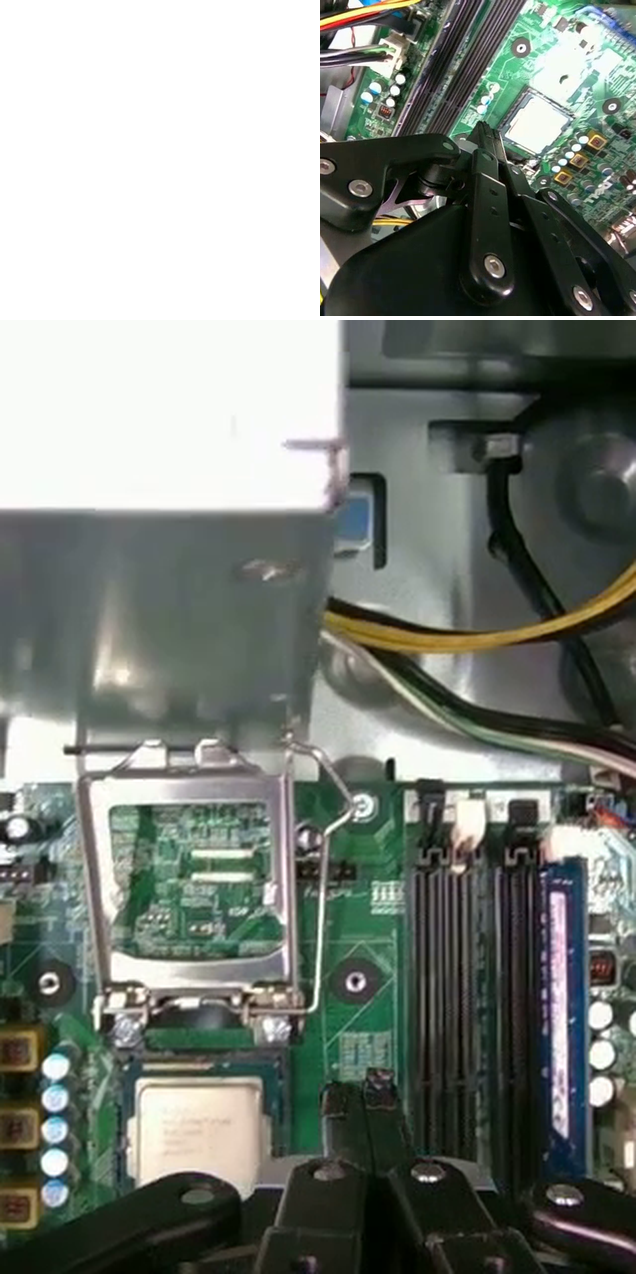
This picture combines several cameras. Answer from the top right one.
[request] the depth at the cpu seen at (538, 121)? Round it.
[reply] Maybe 18 cm.
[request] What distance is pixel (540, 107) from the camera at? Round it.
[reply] It's roughly 18 cm from the lens.
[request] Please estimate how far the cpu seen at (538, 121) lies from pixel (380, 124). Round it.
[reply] Straight line: 11 cm.
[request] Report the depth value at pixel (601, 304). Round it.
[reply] Pixel (601, 304) sits about 7 cm away.
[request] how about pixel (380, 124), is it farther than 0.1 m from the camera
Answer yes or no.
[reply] Yes
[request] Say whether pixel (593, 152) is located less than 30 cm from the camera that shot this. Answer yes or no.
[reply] Yes
